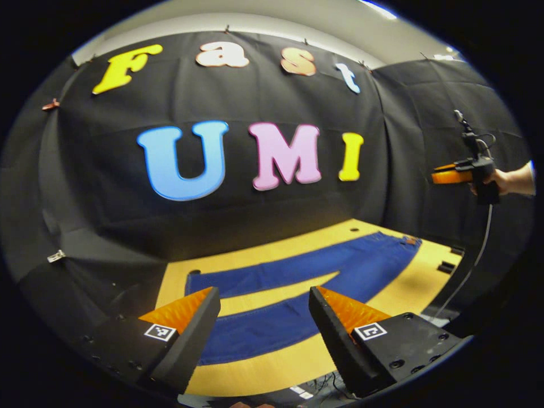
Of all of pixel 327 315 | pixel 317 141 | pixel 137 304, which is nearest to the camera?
pixel 327 315

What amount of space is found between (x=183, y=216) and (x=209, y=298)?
655mm

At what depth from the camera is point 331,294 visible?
121 millimetres

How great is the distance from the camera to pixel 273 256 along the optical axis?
78.9cm

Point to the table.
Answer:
[270,368]

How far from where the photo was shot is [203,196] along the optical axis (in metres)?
0.69

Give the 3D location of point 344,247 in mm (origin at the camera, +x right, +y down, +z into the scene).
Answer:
(342, 231, 777)

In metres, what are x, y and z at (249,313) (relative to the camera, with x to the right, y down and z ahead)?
(-0.061, 0.357, 0.433)

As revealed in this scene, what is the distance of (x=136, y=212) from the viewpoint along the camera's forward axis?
1.926 feet

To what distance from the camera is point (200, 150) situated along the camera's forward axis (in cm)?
63.2

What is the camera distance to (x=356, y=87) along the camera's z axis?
87.4cm

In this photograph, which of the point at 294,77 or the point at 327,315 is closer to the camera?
the point at 327,315

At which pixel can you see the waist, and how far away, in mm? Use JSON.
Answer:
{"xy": [401, 247], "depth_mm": 667}

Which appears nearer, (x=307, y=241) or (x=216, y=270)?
(x=216, y=270)

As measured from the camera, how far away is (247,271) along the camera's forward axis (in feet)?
2.20

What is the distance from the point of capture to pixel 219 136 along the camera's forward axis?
647 mm

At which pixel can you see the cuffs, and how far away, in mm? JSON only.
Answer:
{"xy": [194, 278], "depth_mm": 629}

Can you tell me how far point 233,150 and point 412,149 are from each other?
123.8 cm

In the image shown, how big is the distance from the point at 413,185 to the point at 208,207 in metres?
1.36

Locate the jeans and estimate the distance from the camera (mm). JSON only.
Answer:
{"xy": [287, 266], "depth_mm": 690}

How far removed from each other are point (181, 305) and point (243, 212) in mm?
703
